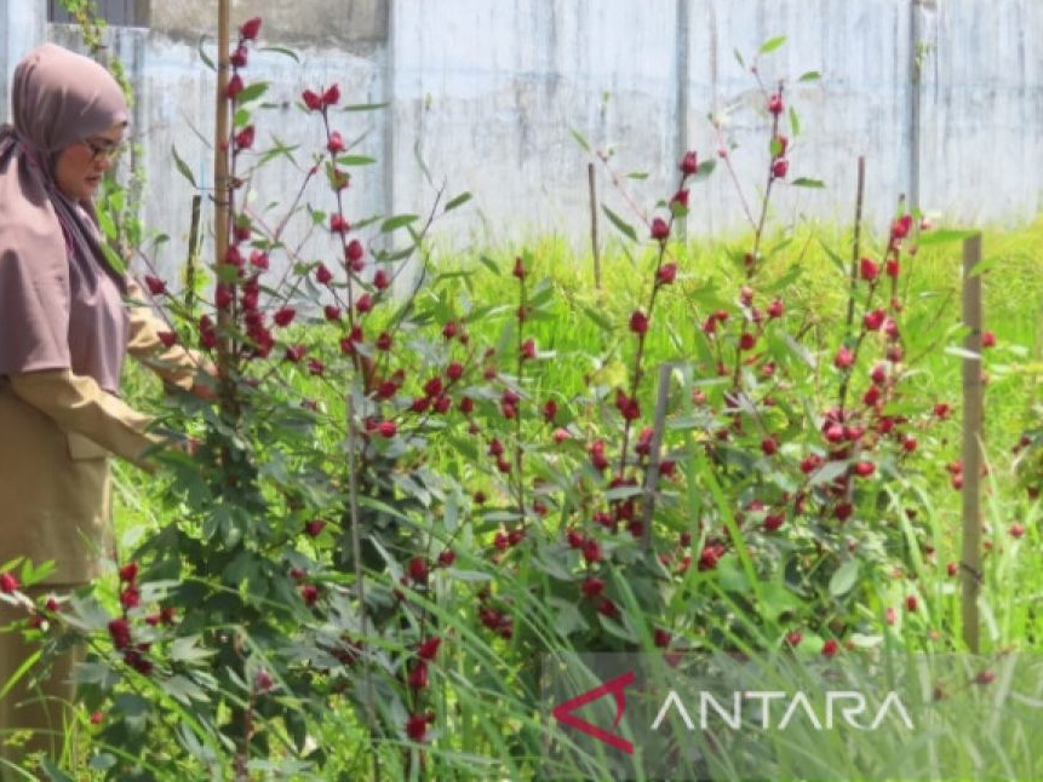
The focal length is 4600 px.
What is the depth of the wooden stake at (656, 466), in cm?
649.6
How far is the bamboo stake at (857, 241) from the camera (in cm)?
773.2
